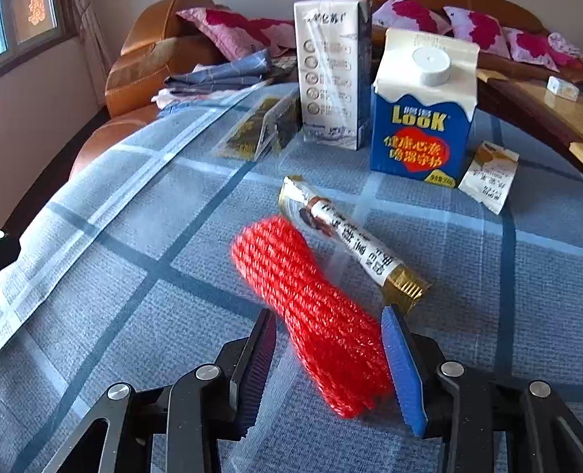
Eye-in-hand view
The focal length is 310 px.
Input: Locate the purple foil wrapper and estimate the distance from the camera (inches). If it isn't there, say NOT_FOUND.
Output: NOT_FOUND
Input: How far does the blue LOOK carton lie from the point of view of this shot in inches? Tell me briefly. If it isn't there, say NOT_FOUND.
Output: The depth is 7.6 inches.
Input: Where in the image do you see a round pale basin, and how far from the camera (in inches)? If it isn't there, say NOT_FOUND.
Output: NOT_FOUND
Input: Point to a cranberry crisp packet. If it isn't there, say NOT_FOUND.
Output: NOT_FOUND
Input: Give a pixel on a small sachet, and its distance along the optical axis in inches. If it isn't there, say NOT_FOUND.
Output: (488, 174), 7.5 inches
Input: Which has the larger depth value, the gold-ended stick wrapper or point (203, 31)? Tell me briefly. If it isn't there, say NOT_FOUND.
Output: The farther one is point (203, 31).
